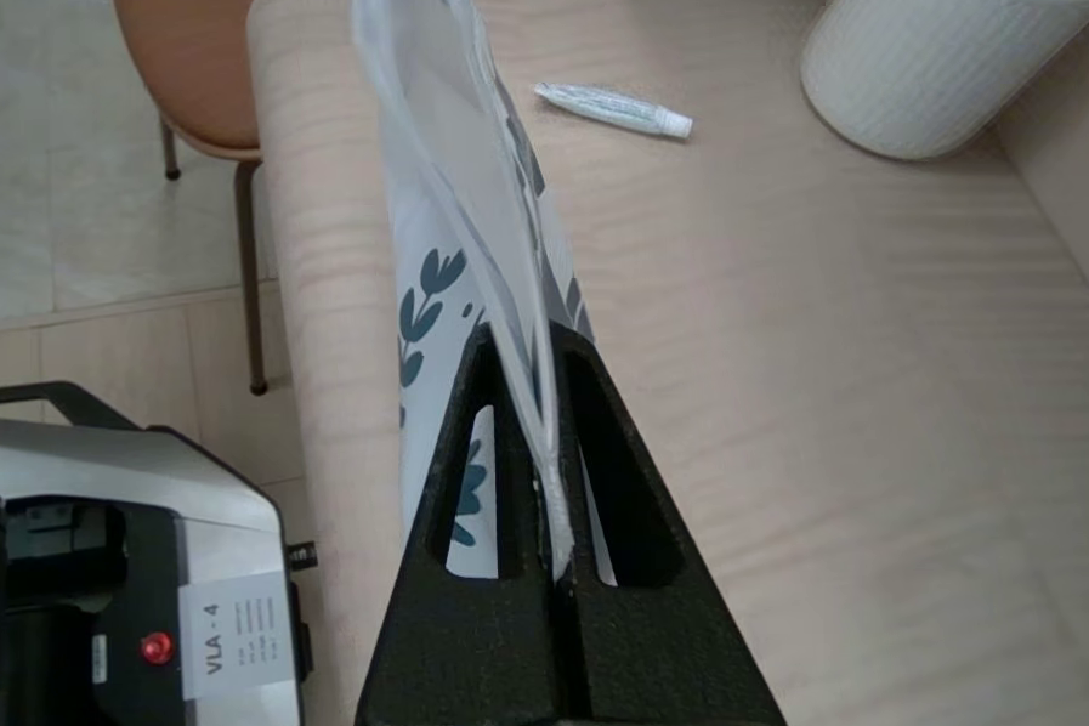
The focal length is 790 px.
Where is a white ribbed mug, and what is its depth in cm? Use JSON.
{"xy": [960, 3], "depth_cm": 31.0}
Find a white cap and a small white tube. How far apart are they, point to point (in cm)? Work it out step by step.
White cap: pixel (675, 124), depth ≈ 36.1 cm
Small white tube: pixel (594, 102), depth ≈ 36.2 cm
Difference in the image plane ≈ 3.9 cm
Depth difference = 36.2 - 36.1 = 0.1 cm
Distance = √(difference in the image plane² + depth difference²) = √(3.9² + 0.1²) = 3.9 cm
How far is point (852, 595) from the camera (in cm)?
28.4
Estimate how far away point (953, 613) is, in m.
0.29
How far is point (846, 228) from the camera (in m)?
0.36
